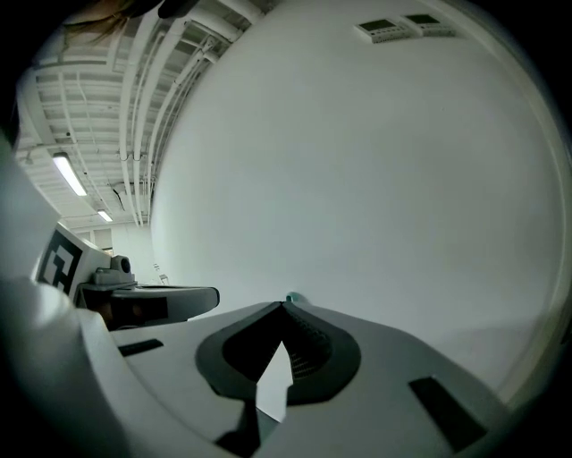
The z-distance from the camera to the spot at 254,283 is 302 millimetres.
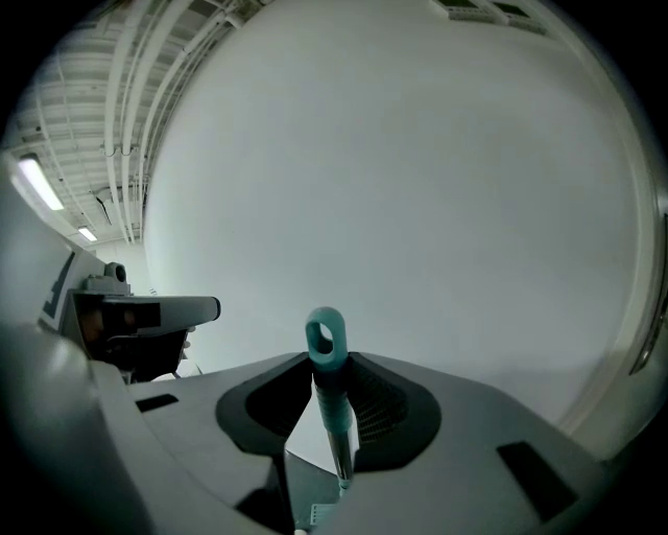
The z-distance from the camera to the spot at 300,141 is 194 millimetres.
